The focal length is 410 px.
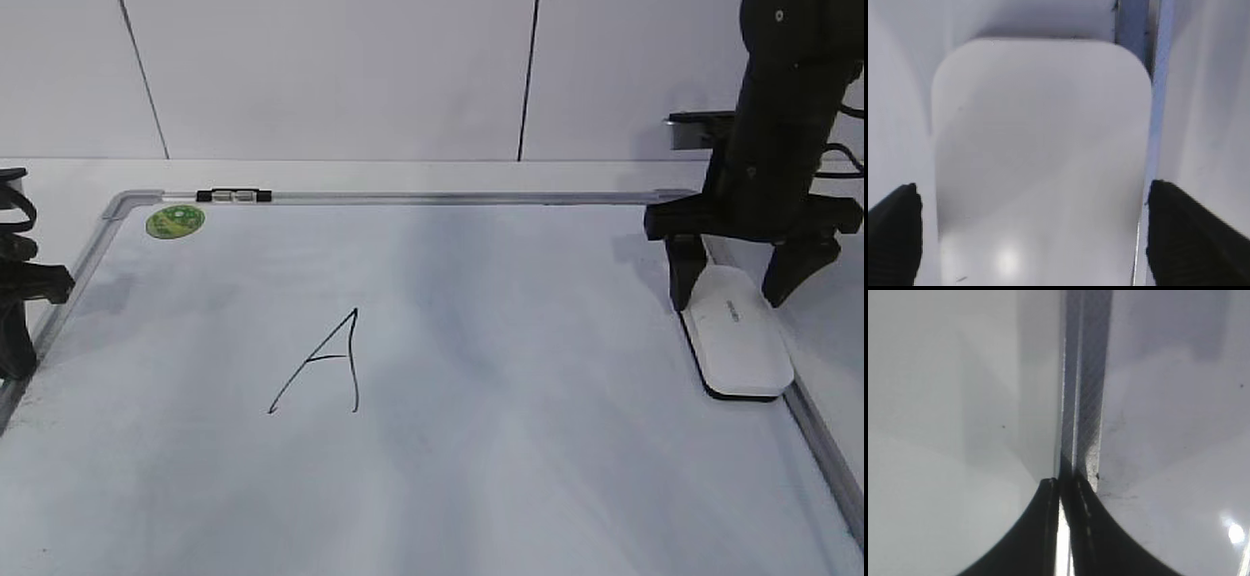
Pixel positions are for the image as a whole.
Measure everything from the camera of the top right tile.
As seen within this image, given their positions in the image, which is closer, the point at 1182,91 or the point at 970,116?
the point at 970,116

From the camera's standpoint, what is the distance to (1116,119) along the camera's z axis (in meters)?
0.113

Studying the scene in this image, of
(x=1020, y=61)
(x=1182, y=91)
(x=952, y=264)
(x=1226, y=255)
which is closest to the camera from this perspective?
(x=1226, y=255)

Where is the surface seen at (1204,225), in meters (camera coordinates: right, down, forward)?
(0.033, 0.019, 0.095)

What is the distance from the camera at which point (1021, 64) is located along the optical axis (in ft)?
0.346

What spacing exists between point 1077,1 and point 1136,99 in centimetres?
3.7

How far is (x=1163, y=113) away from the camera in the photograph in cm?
15.3

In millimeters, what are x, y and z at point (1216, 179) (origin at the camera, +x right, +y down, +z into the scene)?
(63, 14, 169)

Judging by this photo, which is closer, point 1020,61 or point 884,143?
point 1020,61

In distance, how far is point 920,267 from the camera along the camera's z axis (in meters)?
0.167

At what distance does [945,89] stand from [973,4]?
0.034m

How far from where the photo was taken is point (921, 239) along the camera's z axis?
11.7 cm

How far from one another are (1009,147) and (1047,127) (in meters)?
0.012

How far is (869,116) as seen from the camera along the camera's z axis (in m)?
0.137

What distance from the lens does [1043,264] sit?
131 millimetres

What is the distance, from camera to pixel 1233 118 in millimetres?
157

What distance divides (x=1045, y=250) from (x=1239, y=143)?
0.288ft

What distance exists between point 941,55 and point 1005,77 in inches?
1.42

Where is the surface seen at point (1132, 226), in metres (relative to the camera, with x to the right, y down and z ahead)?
(0.022, 0.025, 0.127)

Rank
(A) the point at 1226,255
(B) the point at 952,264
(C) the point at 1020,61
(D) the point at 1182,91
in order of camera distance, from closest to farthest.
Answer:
(A) the point at 1226,255
(C) the point at 1020,61
(B) the point at 952,264
(D) the point at 1182,91

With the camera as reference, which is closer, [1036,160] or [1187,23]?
[1036,160]

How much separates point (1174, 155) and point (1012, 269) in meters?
0.076

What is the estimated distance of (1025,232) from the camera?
12.5 cm
